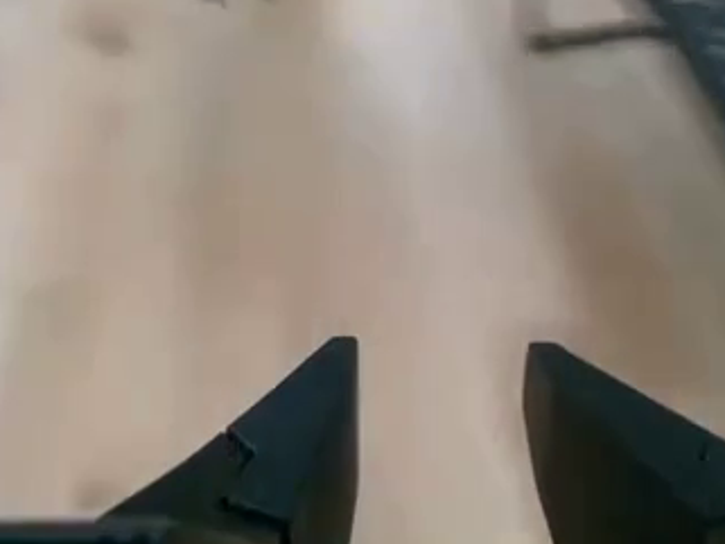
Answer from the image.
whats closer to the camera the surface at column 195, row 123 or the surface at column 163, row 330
surface at column 163, row 330
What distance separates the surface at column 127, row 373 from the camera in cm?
35.5
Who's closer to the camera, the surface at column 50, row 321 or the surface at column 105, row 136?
surface at column 50, row 321
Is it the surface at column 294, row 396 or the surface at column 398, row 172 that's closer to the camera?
surface at column 294, row 396
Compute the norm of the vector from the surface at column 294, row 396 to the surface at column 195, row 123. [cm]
41.1
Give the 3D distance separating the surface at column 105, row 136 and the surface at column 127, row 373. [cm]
18.6
